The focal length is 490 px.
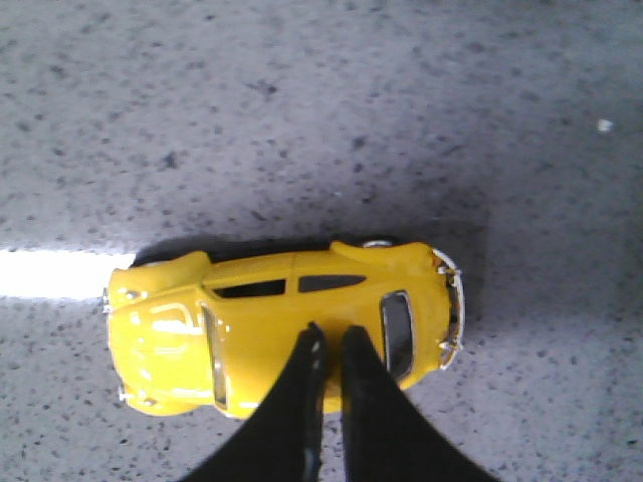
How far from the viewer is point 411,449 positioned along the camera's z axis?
6.9 cm

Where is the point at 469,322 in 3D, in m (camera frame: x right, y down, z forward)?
(0.049, 0.032, 0.168)

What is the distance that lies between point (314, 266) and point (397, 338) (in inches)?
1.16

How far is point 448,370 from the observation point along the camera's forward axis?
0.17 metres

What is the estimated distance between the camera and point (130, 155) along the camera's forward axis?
0.16 metres

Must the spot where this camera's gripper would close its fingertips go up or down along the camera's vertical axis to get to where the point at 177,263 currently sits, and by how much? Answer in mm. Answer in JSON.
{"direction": "up", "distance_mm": 22}

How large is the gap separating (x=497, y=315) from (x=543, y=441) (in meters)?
0.05

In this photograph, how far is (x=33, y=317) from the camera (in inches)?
6.53

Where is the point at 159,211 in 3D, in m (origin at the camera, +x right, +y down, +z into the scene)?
(-0.054, -0.006, 0.160)

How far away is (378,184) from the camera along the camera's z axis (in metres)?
0.16

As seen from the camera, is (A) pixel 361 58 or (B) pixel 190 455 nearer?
(A) pixel 361 58

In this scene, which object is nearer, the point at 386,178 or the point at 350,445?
the point at 350,445

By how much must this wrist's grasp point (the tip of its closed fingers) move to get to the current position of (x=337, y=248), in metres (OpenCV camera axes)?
(0.003, -0.026, 0.027)

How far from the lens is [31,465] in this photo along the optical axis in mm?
175

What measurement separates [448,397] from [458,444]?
0.02 meters

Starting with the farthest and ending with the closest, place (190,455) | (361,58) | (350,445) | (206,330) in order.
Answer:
(190,455) > (361,58) > (206,330) > (350,445)

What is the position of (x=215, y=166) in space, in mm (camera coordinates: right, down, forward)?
(-35, -21, 158)

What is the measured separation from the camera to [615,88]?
0.15 m

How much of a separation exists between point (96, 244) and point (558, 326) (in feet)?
0.51

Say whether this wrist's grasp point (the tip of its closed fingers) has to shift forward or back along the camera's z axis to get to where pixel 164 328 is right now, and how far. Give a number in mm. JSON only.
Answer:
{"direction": "forward", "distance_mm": 18}

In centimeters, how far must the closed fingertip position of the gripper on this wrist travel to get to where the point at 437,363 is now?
3.9

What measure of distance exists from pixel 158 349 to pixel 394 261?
7.0 cm

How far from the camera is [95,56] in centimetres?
15.1

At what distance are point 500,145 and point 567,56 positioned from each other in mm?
33

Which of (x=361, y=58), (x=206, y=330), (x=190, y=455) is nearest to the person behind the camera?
(x=206, y=330)

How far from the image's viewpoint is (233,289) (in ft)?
0.45

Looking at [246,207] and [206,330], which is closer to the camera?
[206,330]
